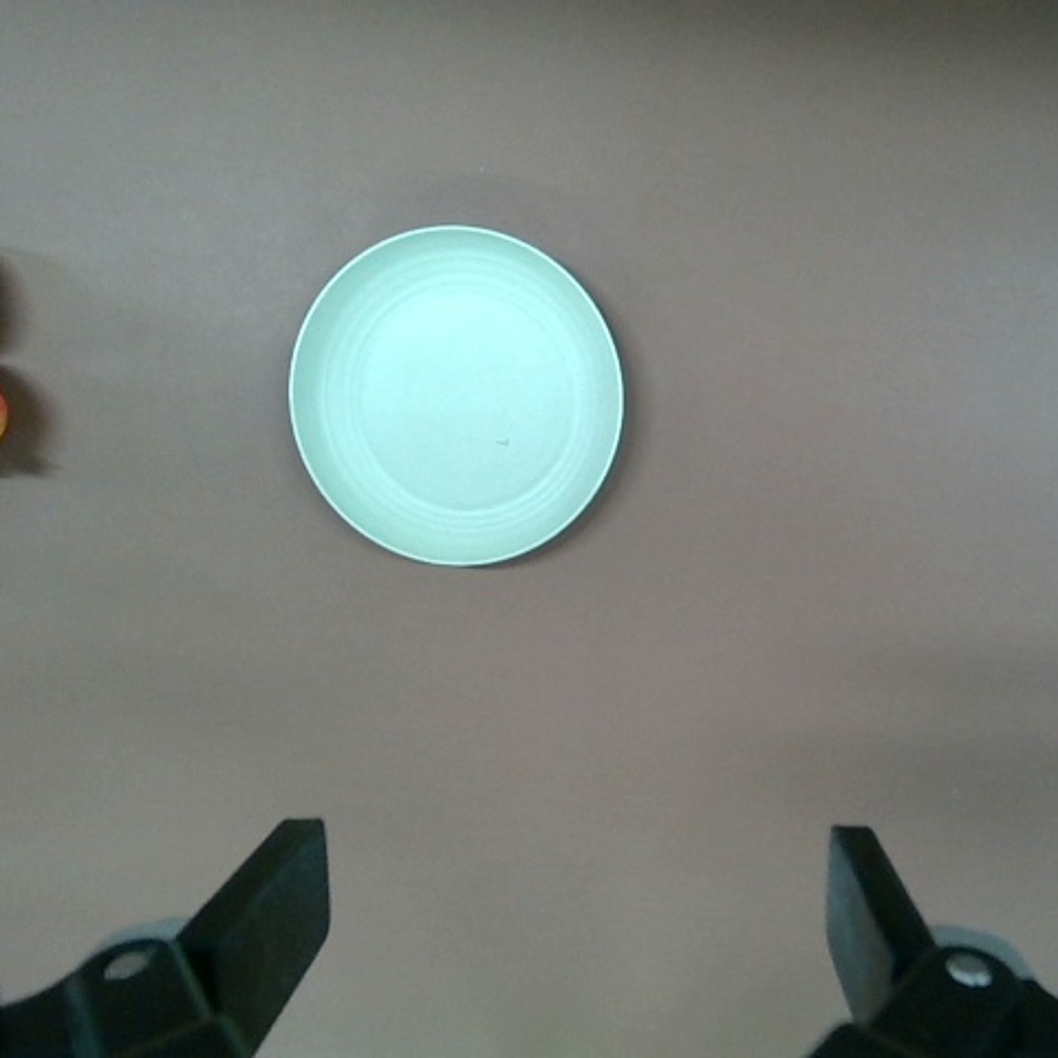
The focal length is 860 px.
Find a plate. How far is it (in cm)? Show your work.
Location: (452, 373)
Endpoints: (456, 228), (456, 565)
Size in pixels = 565 - 228 = 337 px
True size ≈ 22.8 cm
Distance from the camera = focal length × true size / size in pixels = 860 × 22.8 / 337 = 58.2 cm
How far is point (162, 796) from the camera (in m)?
0.644
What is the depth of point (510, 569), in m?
0.612
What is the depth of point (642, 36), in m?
0.565
